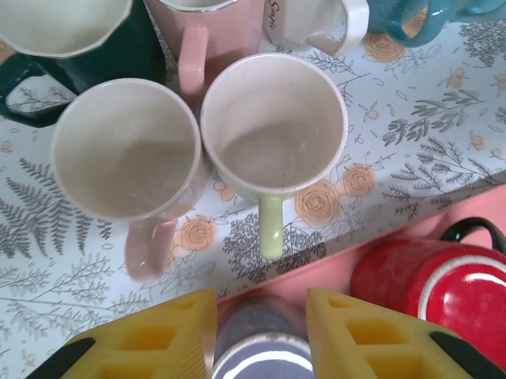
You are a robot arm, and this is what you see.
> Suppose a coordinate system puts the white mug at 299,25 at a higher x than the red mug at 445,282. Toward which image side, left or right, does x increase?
left
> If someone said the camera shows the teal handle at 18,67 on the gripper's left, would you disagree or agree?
agree
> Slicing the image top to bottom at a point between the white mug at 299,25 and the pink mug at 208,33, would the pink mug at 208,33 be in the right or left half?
left
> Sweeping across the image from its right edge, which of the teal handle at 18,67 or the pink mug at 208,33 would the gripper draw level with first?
the pink mug
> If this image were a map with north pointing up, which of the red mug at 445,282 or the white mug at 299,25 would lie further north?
the white mug
